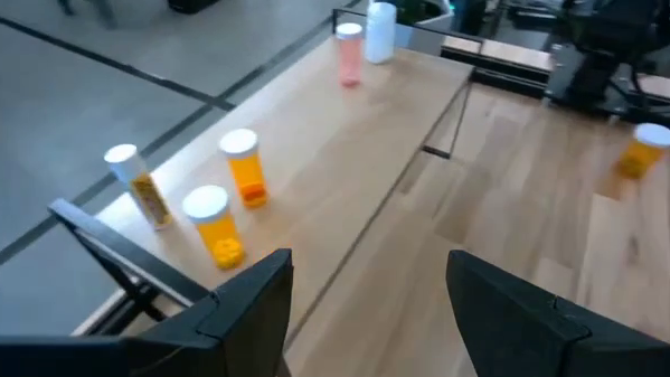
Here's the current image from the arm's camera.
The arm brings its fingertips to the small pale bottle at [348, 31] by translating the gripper 0.7 centimeters left, 9.6 centimeters up and 31.7 centimeters forward.
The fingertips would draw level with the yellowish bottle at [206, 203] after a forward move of 11.0 centimeters.
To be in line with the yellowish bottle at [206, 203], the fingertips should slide 9.4 centimeters left.
